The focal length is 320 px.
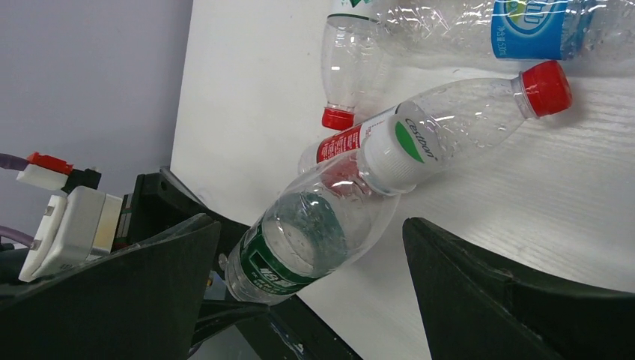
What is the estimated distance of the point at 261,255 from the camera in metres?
0.224

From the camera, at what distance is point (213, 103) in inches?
23.73

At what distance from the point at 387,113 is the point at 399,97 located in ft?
0.210

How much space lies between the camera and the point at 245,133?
0.523 metres

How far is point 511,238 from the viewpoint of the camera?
244mm

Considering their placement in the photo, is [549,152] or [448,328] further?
[549,152]

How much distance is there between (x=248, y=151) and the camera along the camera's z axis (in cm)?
51.6

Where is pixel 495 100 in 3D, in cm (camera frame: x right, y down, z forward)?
(12.2, -5.3, 21.6)

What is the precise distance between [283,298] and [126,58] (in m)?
0.643

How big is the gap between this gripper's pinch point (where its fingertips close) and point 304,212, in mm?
61

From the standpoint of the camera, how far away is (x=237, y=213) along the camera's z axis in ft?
1.770

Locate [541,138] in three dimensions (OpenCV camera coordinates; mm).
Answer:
(163, -29, 230)

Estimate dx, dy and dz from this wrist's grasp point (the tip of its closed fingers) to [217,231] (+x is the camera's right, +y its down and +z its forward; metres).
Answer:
(-0.043, 0.006, 0.001)

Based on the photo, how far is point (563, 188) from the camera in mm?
220

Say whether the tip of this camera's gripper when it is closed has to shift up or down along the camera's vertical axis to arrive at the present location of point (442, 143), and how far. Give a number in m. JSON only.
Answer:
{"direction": "up", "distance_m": 0.044}

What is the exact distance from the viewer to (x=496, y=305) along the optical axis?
2.90 inches

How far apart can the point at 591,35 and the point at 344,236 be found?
183 mm

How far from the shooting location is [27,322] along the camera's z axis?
0.175 ft

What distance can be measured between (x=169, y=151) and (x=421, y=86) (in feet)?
2.200

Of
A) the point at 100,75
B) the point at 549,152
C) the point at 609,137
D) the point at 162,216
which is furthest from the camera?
the point at 100,75

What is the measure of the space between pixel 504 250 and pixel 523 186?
0.169 ft

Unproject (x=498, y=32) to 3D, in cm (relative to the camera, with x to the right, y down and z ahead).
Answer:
(11.6, -9.3, 20.3)

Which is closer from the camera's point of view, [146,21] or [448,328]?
[448,328]

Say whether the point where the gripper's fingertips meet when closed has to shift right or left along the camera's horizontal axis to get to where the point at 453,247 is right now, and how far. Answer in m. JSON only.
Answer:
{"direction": "right", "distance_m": 0.045}

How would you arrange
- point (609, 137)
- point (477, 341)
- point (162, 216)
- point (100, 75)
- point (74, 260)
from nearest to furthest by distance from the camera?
1. point (477, 341)
2. point (74, 260)
3. point (609, 137)
4. point (162, 216)
5. point (100, 75)

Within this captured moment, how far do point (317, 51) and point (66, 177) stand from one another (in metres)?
0.306

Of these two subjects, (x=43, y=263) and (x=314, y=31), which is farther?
(x=314, y=31)
